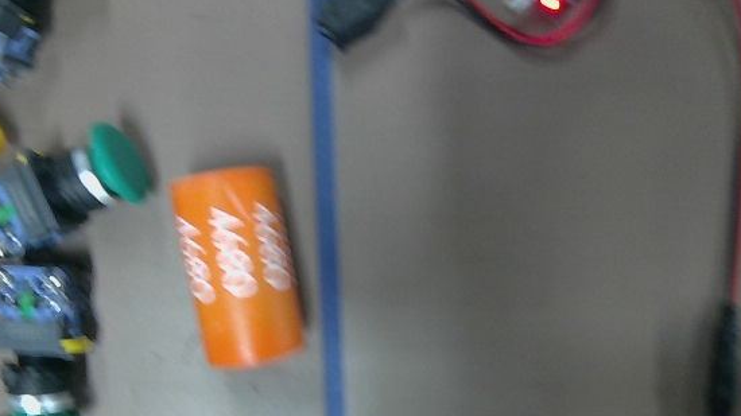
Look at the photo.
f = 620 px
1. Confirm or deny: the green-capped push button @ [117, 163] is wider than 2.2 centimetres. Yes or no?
Yes
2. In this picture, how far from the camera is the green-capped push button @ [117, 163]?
It's roughly 0.273 metres from the lens.
